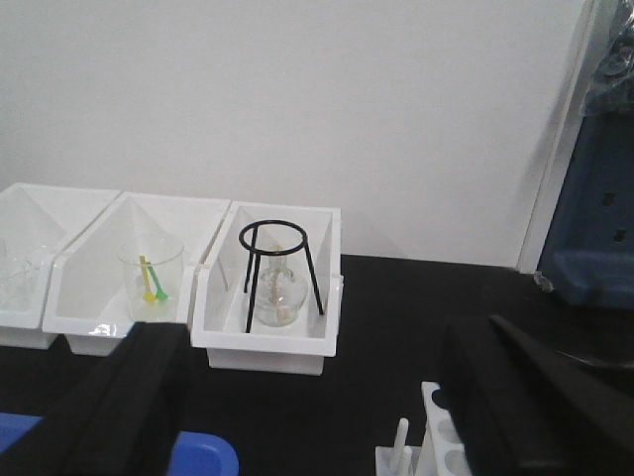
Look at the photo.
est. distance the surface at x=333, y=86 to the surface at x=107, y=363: 62 cm
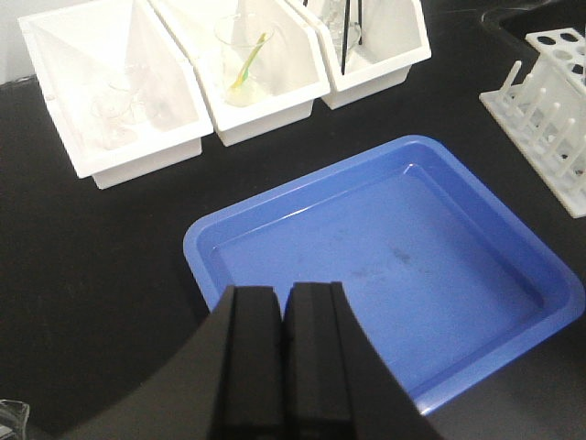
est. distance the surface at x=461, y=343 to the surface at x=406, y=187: 19 cm
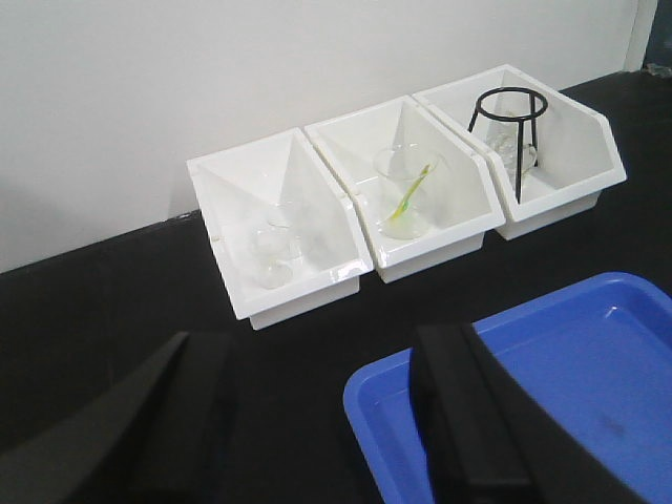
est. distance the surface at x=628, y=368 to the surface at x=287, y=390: 32 cm
